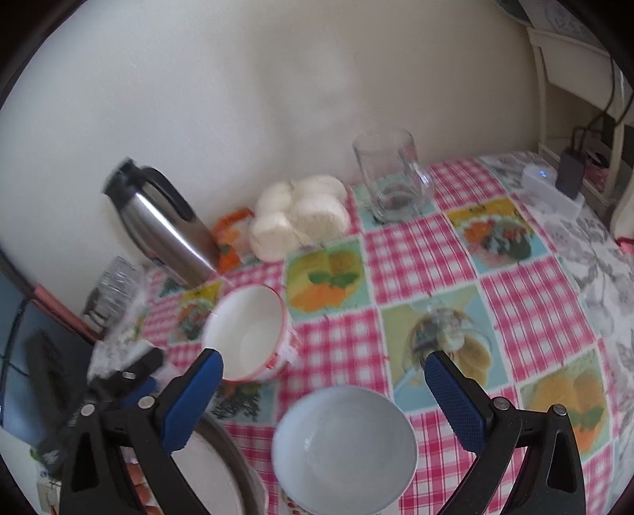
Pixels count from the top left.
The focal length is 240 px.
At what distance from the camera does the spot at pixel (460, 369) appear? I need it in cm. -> 19.3 centimetres
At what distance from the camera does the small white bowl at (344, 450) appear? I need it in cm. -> 17.2 centimetres
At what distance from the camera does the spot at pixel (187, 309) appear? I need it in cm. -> 40.6 centimetres
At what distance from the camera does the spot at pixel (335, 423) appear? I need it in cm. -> 18.6 centimetres
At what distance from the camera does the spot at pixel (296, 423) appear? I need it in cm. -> 18.0 centimetres
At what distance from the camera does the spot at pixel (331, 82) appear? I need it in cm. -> 30.6 centimetres
